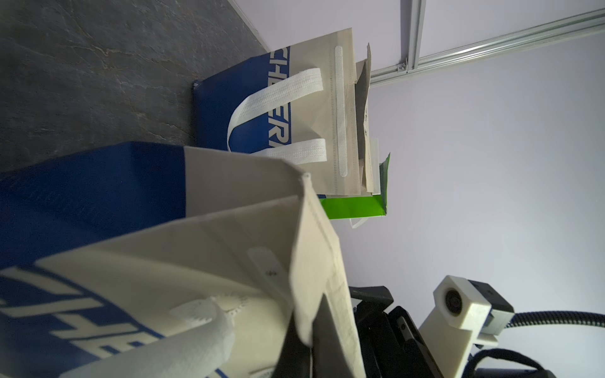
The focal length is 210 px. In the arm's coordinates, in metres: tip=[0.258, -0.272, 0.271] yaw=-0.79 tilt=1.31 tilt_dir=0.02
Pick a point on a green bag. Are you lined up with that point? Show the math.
Green bag: pixel (345, 208)
Spot straight below the gripper: (32, 284)
Offset right in the picture ≈ 0.297 m
Offset up in the picture ≈ 0.105 m
Picture right, in the arm's axes = (cos(yaw), sin(yaw)) = (cos(-0.79), sin(-0.79)) = (0.704, -0.710)
Picture up, in the arm's axes = (-sin(yaw), cos(yaw)) = (0.710, 0.704)
Move = offset right × picture right + offset up × picture up = 0.297 × (0.704, -0.710) + 0.105 × (0.710, 0.704) = (0.284, -0.137) m
New position = tip + move = (0.258, -0.272) + (0.284, -0.137) = (0.542, -0.409) m
Distance to move = √(0.284² + (-0.137)²) = 0.315 m
Lined up (within 0.02 m)? 0.315 ≥ 0.02, so no
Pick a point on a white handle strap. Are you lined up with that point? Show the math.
White handle strap: pixel (307, 151)
Spot straight below the gripper: (32, 284)
Offset right in the picture ≈ 0.114 m
Offset up in the picture ≈ 0.132 m
Picture right, in the arm's axes = (cos(yaw), sin(yaw)) = (cos(-0.79), sin(-0.79)) = (0.704, -0.710)
Picture up, in the arm's axes = (-sin(yaw), cos(yaw)) = (0.710, 0.704)
Move = offset right × picture right + offset up × picture up = 0.114 × (0.704, -0.710) + 0.132 × (0.710, 0.704) = (0.174, 0.012) m
New position = tip + move = (0.258, -0.272) + (0.174, 0.012) = (0.432, -0.260) m
Distance to move = √(0.174² + 0.012²) = 0.174 m
Lined up (within 0.02 m)? 0.174 ≥ 0.02, so no
